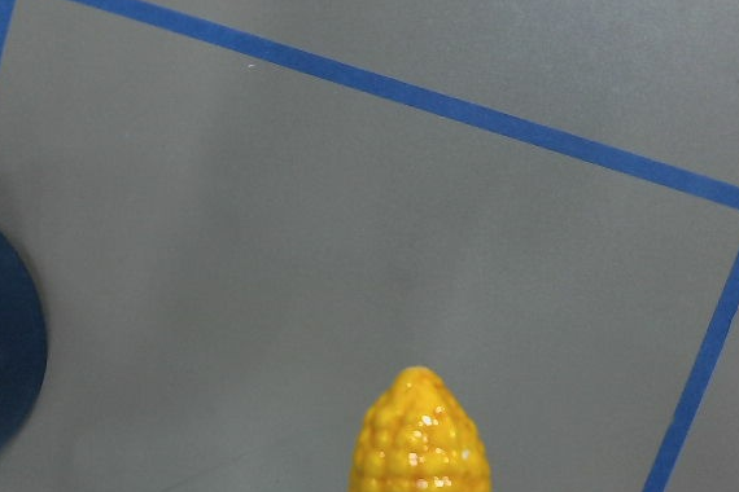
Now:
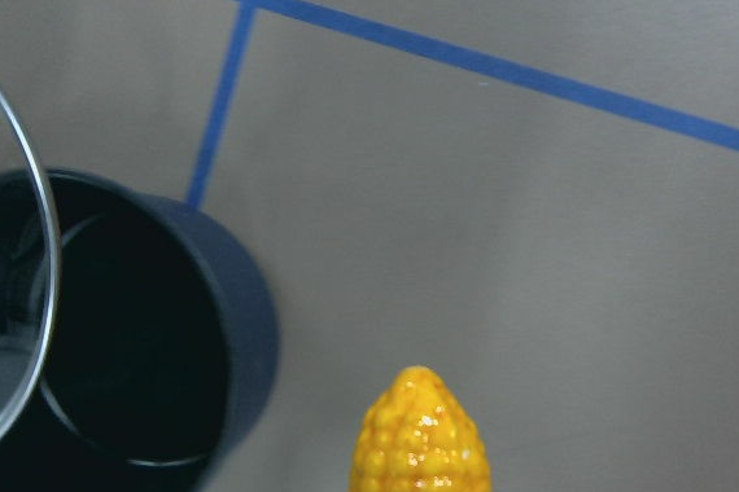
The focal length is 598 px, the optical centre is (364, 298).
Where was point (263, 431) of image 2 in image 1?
[35, 433]
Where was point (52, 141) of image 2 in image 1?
out of view
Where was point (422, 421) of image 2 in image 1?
moved
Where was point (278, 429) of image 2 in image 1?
[50, 430]
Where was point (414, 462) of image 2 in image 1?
moved
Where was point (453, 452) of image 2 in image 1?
moved
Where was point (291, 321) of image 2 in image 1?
[60, 316]
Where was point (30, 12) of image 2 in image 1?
out of view
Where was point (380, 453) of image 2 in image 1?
moved
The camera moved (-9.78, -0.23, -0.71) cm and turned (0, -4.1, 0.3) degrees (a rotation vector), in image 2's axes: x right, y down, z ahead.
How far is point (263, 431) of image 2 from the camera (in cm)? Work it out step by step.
Match in image 1: (35, 433)
Lens distortion: small
With the camera's turn undone = (35, 433) rotated by (0, 4.1, -0.3) degrees = (89, 430)
Shift in x = 89 - 263 = -174 px
Pixels from centre = 89 - 364 = -275 px
Depth = (focal length × move right - pixels from centre × move ahead) / shift = (598 × (-9.78) - (-275) × (-0.71)) / (-174) = (-5848.44 - 195.25) / (-174) = -6043.69 / (-174) = 34.7 cm
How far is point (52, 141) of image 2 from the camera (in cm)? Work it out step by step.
Match in image 1: out of view, so can't triangulate
Depth ≈ 35.3 cm
